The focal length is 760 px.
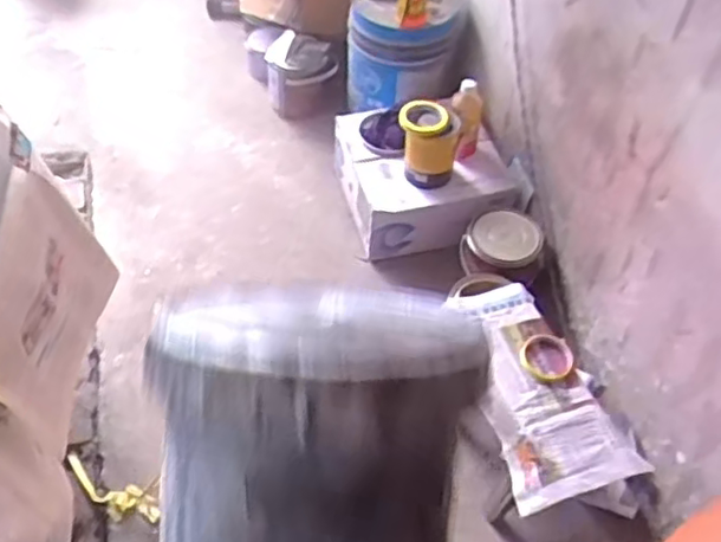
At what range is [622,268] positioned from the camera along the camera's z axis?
1370mm

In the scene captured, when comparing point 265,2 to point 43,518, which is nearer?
point 43,518

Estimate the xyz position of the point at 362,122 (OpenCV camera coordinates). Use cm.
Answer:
(0.4, -34.7, 177.6)

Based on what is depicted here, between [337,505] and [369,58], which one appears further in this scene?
[369,58]

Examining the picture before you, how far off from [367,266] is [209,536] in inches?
61.04

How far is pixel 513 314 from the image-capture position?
1.358 meters

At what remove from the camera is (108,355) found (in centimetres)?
156.9

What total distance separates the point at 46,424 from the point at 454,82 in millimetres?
1322

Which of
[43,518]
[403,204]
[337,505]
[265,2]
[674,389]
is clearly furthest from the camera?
[265,2]

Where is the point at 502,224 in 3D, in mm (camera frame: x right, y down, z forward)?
(304, -100, 1620)

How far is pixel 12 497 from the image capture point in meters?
0.881

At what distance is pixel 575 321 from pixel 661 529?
0.420 meters

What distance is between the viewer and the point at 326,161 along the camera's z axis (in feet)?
6.525

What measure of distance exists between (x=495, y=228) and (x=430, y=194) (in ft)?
0.534

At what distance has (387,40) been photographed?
1798mm

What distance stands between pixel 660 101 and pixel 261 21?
1303mm

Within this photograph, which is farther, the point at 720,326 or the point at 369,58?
the point at 369,58

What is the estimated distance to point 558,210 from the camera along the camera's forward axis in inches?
62.29

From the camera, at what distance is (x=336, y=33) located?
208.9 centimetres

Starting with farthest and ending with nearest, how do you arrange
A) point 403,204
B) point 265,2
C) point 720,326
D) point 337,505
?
point 265,2
point 403,204
point 720,326
point 337,505

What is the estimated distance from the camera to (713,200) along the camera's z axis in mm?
1107

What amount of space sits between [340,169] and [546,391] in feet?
2.681

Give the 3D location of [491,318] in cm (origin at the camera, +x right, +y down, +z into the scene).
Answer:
(23.3, 8.5, 135.4)
